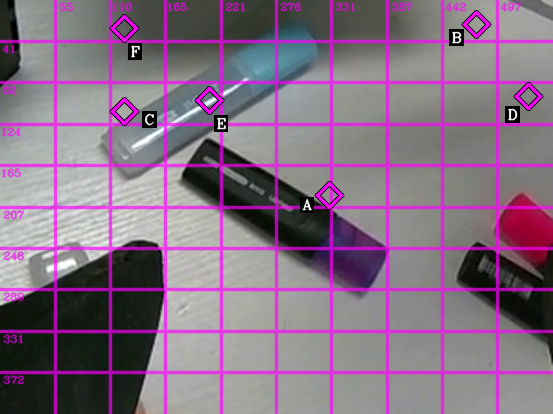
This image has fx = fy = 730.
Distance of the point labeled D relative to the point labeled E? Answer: roughly 199 mm
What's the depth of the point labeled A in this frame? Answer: roughly 371 mm
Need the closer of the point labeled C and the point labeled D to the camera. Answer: the point labeled C
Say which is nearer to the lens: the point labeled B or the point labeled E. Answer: the point labeled E
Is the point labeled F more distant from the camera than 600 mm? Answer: no
